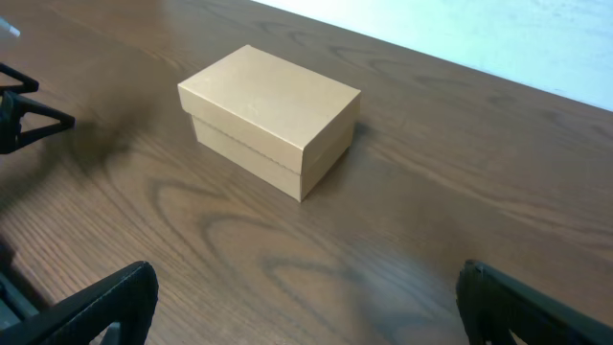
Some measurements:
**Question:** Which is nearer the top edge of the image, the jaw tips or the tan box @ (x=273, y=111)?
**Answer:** the tan box @ (x=273, y=111)

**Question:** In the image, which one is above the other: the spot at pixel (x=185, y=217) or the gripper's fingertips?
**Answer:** the spot at pixel (x=185, y=217)

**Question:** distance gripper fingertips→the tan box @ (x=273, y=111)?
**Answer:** 29.3 centimeters

